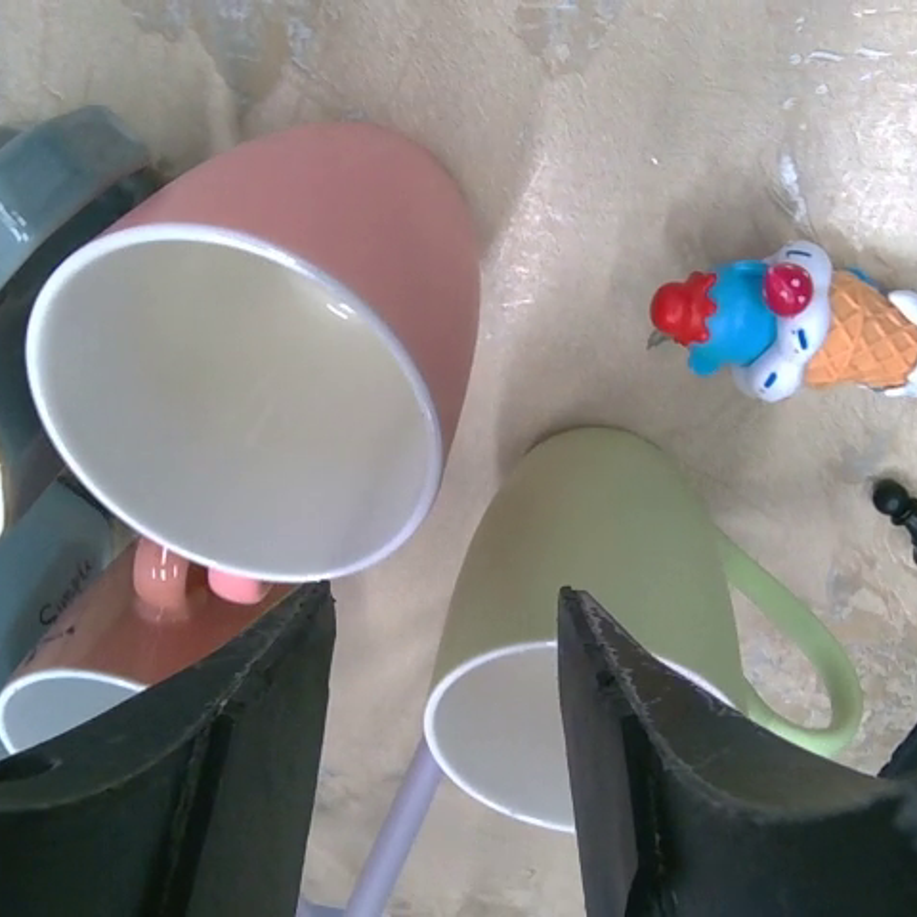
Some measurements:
Operator: If the pink mug @ (x=239, y=409) were picked up and set down at the green mug @ (x=621, y=554), which way would it have moved across the image: left or right?
Robot: Right.
Operator: In this photo, which way must the pink mug @ (x=239, y=409) travel vertically to reach the green mug @ (x=621, y=554): up or down?
Robot: Down.
